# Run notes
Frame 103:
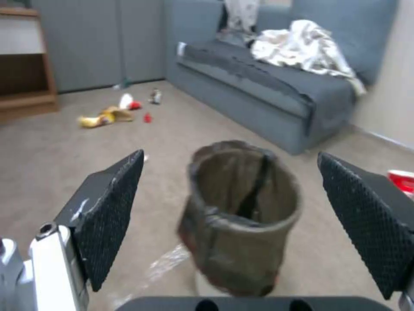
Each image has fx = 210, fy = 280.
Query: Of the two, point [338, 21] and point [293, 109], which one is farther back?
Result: Point [338, 21]
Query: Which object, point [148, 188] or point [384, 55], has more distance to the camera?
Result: Point [384, 55]
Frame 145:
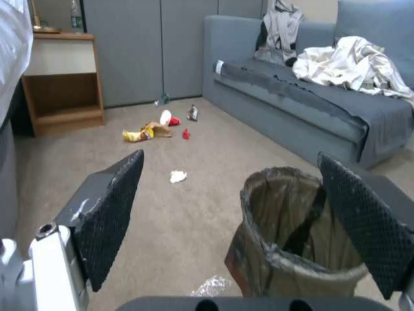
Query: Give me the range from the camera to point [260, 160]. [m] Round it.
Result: 1.1 m
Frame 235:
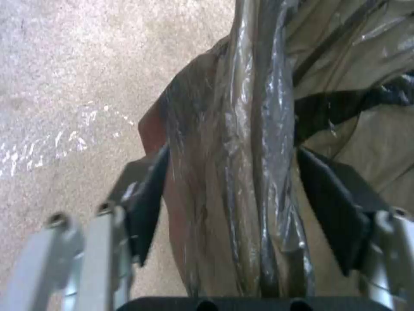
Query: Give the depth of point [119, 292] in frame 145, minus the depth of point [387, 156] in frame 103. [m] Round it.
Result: -0.7 m
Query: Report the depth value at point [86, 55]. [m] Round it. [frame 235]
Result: 0.3 m
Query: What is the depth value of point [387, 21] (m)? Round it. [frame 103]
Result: 1.2 m
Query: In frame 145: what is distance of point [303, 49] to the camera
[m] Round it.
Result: 1.6 m
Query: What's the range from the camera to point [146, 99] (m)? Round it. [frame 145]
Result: 1.7 m
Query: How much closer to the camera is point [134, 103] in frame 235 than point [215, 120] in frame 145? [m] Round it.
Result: 1.3 m
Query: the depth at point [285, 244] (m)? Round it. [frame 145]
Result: 0.6 m
